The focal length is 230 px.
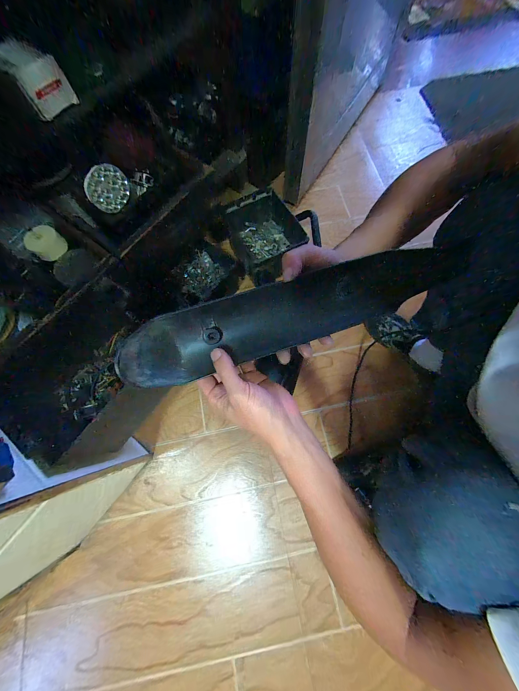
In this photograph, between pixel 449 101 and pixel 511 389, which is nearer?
pixel 511 389

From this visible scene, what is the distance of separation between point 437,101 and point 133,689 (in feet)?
6.413

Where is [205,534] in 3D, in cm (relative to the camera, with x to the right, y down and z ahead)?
(-12.6, 43.7, 54.1)

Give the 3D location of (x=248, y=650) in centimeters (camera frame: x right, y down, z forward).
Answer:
(-2.3, 62.8, 48.1)

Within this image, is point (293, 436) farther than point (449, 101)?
No

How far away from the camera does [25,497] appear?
295mm

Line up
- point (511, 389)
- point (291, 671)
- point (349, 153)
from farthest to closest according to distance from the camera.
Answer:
point (349, 153) → point (291, 671) → point (511, 389)

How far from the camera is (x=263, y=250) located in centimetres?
70.8

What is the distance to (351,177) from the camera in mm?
841

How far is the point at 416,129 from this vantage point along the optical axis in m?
0.861

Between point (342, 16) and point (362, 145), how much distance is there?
346 mm

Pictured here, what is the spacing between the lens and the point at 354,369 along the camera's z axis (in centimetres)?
63.9

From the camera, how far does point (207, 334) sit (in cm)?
29.1

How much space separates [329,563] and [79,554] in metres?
0.620

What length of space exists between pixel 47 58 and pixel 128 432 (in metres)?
0.672

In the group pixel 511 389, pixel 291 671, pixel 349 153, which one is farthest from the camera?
pixel 349 153

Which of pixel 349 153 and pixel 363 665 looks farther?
pixel 349 153

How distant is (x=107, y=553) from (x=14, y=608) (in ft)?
0.713

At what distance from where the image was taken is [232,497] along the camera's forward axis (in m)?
0.563

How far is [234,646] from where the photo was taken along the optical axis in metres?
0.484

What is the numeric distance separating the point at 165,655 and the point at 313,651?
305 mm

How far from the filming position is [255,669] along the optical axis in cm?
47.0

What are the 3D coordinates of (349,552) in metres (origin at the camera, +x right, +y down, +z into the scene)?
(0.092, 0.211, 0.239)
